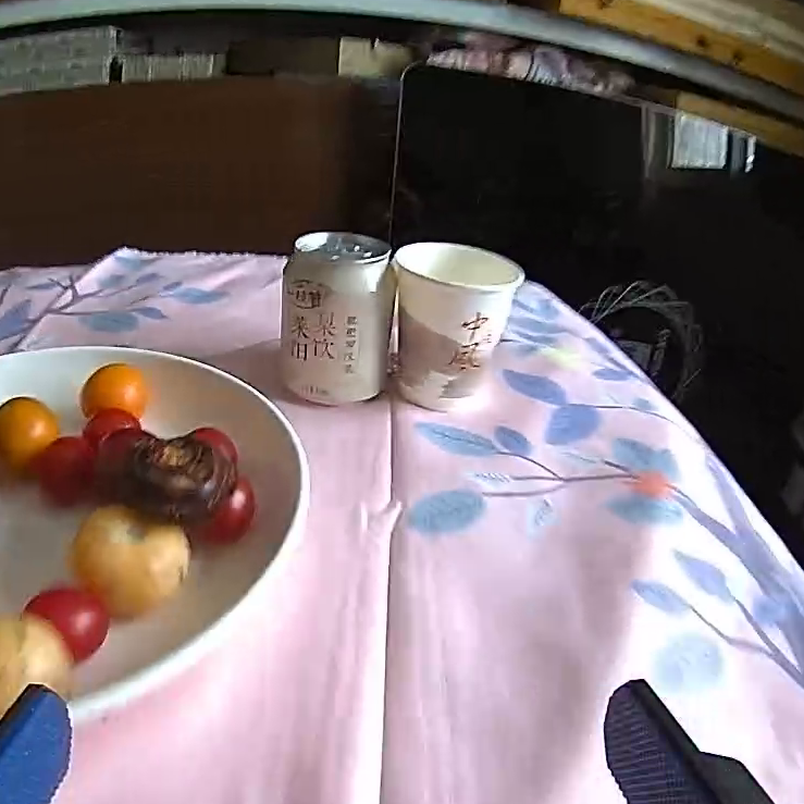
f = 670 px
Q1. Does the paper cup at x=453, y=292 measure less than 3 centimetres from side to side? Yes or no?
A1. no

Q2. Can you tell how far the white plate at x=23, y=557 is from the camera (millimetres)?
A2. 264

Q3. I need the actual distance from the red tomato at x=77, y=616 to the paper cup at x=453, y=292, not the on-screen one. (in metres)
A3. 0.241

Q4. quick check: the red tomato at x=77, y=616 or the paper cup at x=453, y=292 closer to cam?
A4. red tomato

